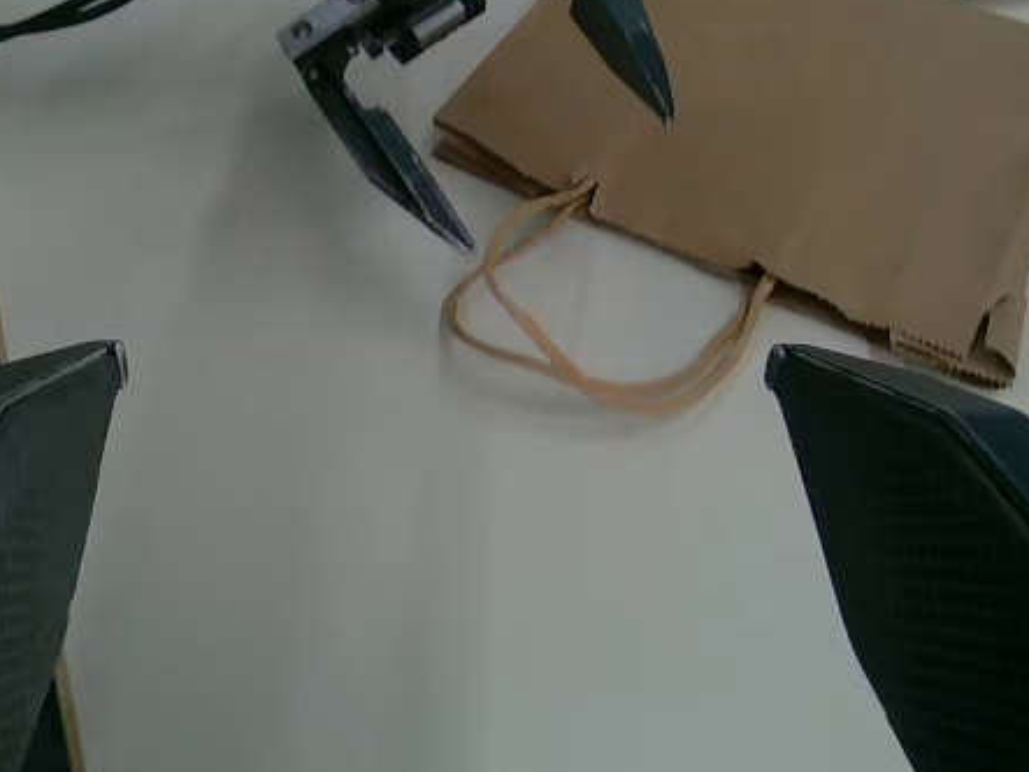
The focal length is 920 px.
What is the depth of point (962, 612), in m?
0.069
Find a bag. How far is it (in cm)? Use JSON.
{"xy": [846, 122], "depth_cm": 34.0}
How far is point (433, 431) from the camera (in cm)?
27.1
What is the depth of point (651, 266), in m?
0.316
